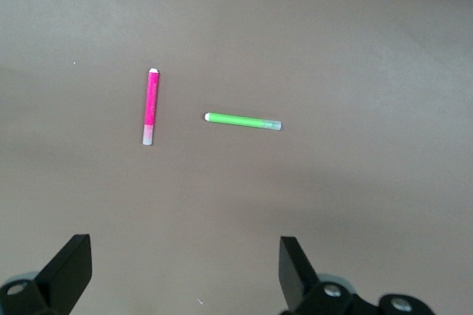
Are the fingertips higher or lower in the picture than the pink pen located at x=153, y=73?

Lower.

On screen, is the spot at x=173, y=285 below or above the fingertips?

Below.

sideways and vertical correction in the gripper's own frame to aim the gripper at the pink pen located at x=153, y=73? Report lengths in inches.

3.2 in to the left; 4.2 in up.

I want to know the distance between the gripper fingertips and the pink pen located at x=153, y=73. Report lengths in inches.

16.7 in.

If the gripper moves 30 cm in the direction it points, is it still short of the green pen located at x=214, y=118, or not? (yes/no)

Yes.

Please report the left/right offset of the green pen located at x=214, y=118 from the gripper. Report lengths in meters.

0.022 m to the right.

